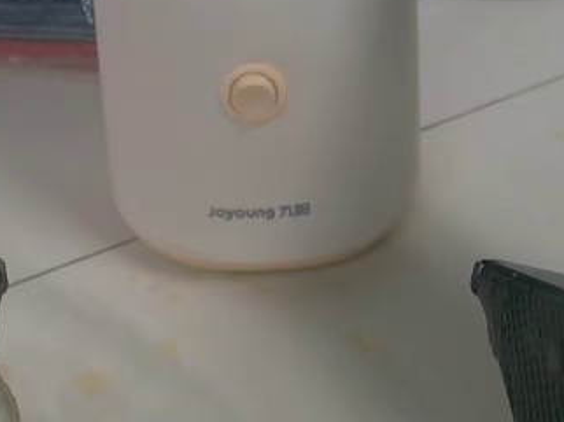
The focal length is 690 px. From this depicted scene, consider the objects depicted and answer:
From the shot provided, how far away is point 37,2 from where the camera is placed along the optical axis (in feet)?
1.47

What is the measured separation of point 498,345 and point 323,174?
17.2 cm

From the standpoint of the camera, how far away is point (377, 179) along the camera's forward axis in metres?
0.28

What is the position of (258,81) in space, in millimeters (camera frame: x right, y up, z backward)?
(-9, 45, -244)

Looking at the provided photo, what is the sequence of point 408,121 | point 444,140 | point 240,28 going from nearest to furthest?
point 240,28
point 408,121
point 444,140

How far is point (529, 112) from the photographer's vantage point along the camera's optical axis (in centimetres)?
37.6

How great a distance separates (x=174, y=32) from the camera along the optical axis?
24.2 cm

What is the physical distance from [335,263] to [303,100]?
0.07 metres

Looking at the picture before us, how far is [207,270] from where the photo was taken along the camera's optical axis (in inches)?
11.46

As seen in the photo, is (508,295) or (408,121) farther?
(408,121)

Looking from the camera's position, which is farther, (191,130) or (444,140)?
(444,140)

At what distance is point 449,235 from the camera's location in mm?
296

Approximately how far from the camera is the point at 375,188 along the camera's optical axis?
0.28 metres

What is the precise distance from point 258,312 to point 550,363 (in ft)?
0.60

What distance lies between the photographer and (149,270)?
0.29 m

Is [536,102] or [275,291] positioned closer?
[275,291]

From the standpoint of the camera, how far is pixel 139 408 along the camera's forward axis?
0.23 metres

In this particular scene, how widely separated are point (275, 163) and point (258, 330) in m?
0.06

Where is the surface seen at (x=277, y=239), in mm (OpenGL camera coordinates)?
(-2, -11, -278)

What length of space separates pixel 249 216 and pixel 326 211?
1.19 inches

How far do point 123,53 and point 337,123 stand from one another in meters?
0.08

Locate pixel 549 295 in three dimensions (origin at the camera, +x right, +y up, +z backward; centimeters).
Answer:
(3.1, -1.0, -8.7)

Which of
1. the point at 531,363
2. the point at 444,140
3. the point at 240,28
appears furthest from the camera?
the point at 444,140
